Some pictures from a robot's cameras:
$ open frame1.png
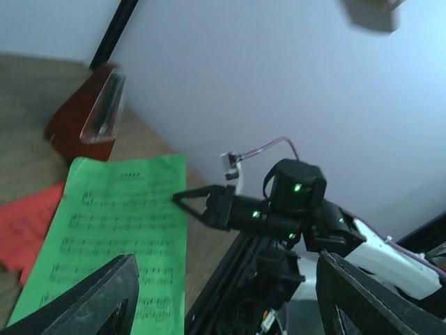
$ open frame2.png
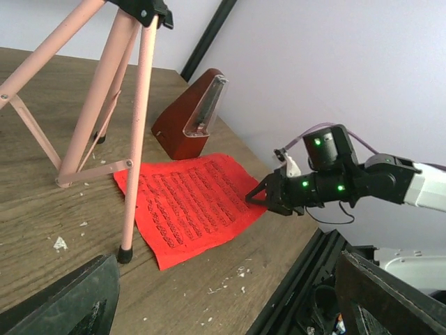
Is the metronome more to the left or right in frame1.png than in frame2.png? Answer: left
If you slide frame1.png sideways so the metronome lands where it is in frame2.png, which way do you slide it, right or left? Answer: right
